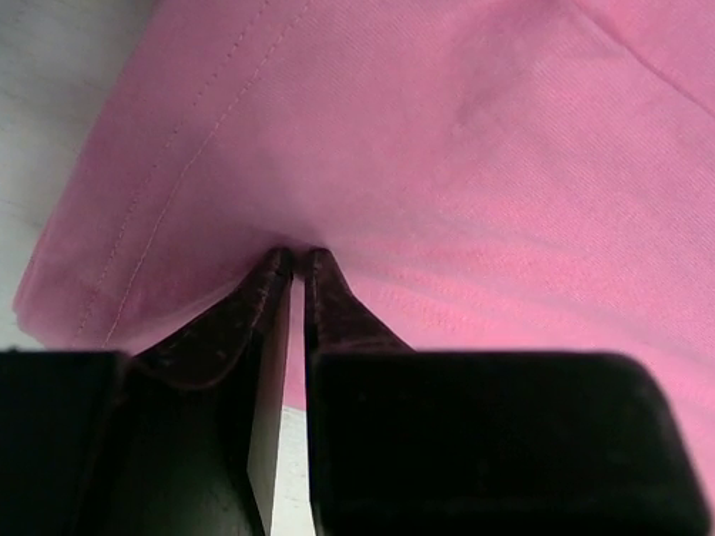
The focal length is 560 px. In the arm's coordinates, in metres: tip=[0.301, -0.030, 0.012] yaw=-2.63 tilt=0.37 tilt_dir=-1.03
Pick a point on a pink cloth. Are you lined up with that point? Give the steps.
Pink cloth: pixel (486, 76)
Going straight down, the gripper lands at: (298, 262)
Offset right in the image ~ 0.041 m
Offset up in the image ~ 0.051 m
Image right, in the arm's axes = (cos(yaw), sin(yaw)) = (cos(-2.63), sin(-2.63)) = (-0.872, -0.490)
Image up, in the arm's axes = (-sin(yaw), cos(yaw)) = (0.490, -0.872)
Move = offset right * image right + offset up * image up = 0.041 * (-0.872, -0.490) + 0.051 * (0.490, -0.872) = (-0.011, -0.065) m
New position = tip + move = (0.301, -0.030) + (-0.011, -0.065) = (0.290, -0.095) m
Distance to move = sqrt((-0.011)**2 + (-0.065)**2) = 0.066 m
Lined up (within 0.02 m)? 0.066 >= 0.02, so no
